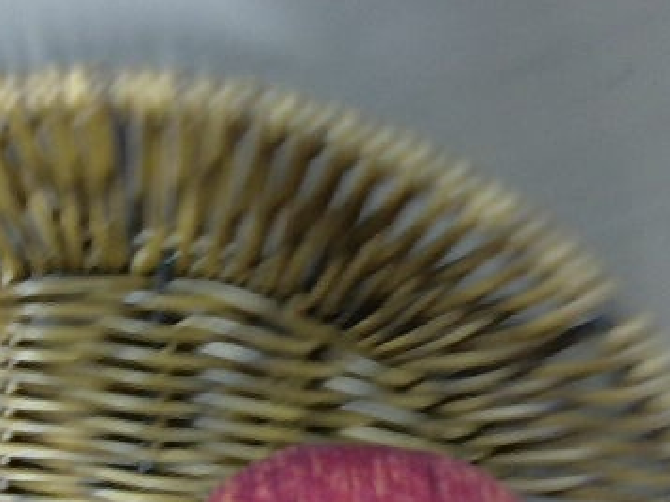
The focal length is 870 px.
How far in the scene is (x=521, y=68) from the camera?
0.22 metres

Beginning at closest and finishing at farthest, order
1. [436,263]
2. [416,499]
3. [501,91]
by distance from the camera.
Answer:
[416,499] < [436,263] < [501,91]

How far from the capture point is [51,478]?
0.21 meters

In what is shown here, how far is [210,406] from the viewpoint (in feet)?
0.70

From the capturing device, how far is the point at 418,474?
0.410 feet

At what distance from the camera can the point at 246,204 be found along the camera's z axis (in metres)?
0.20

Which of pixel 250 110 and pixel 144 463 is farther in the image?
pixel 144 463

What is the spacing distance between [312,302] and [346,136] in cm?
4.5

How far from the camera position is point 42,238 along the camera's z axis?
0.20 meters

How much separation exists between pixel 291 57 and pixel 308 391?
83 mm

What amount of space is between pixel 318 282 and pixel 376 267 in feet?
0.05

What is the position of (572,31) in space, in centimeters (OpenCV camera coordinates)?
(5.7, -5.2, 22.0)

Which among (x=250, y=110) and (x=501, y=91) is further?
(x=501, y=91)

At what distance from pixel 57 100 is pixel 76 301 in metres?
0.06

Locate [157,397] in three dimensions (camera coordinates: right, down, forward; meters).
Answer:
(-0.044, 0.036, 0.212)

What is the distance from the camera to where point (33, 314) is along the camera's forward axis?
0.21m

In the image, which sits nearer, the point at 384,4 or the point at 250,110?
the point at 250,110

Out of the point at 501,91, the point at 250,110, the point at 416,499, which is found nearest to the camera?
the point at 416,499

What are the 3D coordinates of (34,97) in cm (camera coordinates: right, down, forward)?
(-6.0, -3.1, 17.5)

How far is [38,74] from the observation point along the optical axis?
0.22m

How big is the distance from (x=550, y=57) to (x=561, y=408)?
0.278 feet

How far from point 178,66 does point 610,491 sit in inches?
5.75

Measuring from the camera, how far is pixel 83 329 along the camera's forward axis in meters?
0.21
